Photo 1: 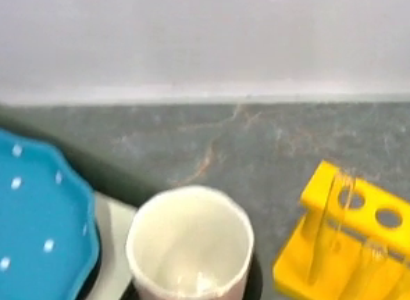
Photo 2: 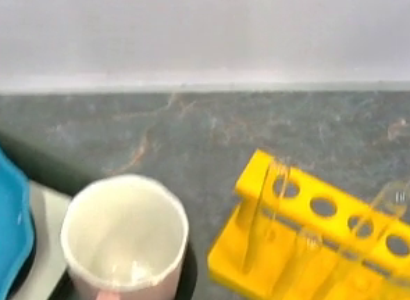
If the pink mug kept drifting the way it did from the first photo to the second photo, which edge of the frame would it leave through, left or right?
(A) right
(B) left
(B)
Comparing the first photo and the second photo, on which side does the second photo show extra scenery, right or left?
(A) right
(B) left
(A)
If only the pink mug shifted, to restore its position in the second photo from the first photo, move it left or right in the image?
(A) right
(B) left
(B)
